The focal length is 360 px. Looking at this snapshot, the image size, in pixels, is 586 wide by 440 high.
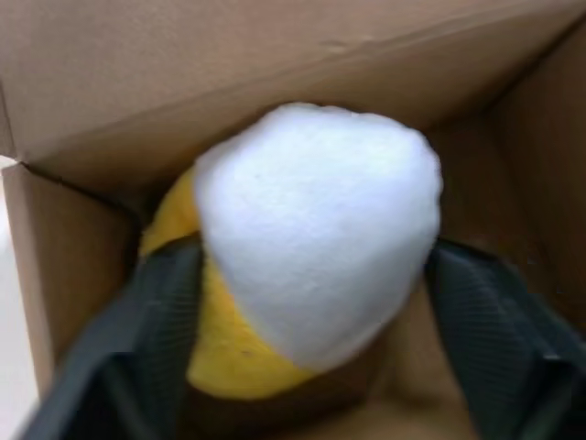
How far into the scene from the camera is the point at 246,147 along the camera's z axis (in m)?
0.077

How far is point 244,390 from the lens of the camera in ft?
0.301

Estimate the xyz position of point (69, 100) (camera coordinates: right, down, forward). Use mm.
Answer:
(-47, -25, 74)

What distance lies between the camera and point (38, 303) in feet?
0.235

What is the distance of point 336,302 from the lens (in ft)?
0.258

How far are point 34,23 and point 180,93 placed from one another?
38 mm

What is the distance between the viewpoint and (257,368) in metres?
0.088

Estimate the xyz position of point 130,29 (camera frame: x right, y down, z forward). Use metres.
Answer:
(-0.034, -0.040, 0.075)

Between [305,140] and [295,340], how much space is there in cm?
4.5

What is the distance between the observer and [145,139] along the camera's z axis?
0.080 meters

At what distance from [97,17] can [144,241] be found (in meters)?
0.054

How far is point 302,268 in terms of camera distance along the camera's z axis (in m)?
0.075

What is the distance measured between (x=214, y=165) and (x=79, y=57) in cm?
3.6

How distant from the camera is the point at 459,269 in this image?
0.076m

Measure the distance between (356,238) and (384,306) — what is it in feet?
0.070

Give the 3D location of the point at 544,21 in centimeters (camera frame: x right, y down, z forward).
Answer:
(5.1, -4.0, 7.2)

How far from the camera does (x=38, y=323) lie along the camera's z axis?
7.1 centimetres

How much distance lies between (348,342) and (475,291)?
3.2 centimetres
